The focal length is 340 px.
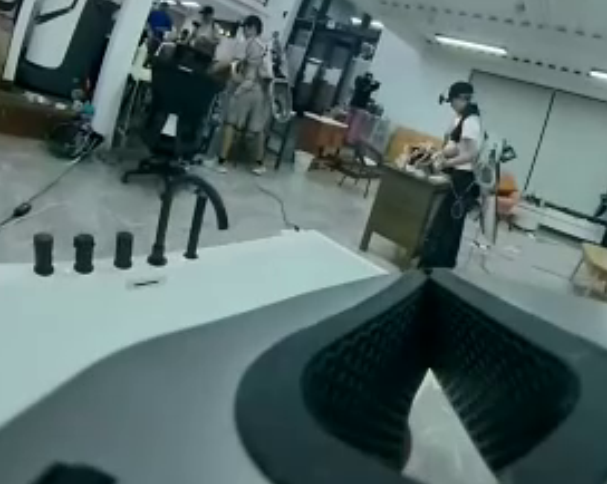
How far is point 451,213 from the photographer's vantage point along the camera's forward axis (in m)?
2.29

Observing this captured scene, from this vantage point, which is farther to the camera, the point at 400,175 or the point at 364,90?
the point at 364,90

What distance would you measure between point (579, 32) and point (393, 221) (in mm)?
3072

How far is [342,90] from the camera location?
4703mm

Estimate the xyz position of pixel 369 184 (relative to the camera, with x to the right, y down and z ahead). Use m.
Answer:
(0.873, -0.764, 4.557)

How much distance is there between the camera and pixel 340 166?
15.697 ft

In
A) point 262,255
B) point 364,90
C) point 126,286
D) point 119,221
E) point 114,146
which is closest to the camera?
point 126,286

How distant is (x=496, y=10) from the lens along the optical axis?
274.1 cm

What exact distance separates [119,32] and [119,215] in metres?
1.61

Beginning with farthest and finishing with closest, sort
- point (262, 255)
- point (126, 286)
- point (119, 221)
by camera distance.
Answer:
point (119, 221) → point (262, 255) → point (126, 286)

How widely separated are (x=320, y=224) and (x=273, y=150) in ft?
5.75

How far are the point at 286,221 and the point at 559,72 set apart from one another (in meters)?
4.07

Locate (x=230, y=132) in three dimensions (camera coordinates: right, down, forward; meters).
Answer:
(-0.817, -1.121, 3.631)

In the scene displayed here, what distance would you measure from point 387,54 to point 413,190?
3.24 meters

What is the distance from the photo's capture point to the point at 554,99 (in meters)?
3.42

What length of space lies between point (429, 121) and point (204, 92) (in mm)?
3305

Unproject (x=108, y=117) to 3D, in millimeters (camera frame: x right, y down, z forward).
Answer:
(-1781, -954, 2872)

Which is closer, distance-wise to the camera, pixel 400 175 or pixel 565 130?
pixel 400 175

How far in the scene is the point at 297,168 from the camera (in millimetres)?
4434

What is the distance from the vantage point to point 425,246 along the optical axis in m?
2.42

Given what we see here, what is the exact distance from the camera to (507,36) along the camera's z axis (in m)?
3.07

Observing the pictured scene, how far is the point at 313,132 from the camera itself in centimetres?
442.9

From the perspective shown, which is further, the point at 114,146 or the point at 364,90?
the point at 364,90
